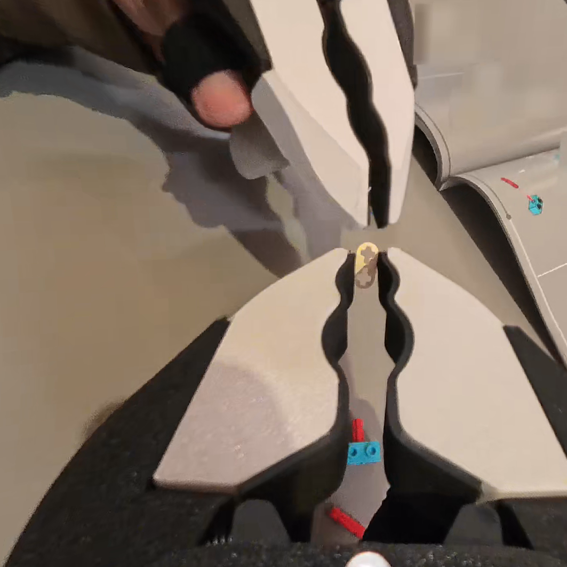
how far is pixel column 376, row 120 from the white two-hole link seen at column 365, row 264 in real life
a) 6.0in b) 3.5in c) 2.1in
c
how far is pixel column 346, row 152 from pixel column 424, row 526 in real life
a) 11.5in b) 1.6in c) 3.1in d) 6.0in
d
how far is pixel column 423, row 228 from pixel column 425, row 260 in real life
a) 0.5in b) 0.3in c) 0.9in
c
